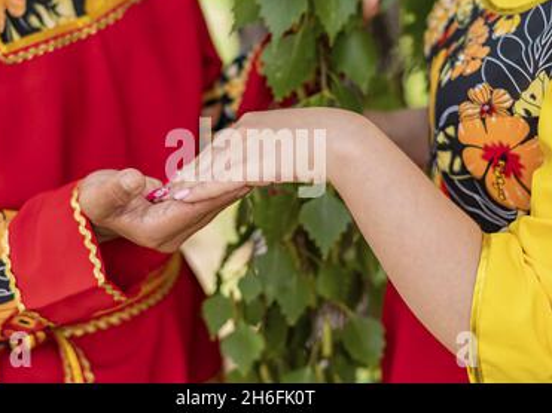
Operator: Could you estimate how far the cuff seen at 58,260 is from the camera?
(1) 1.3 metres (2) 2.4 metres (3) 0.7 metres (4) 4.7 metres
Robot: 1
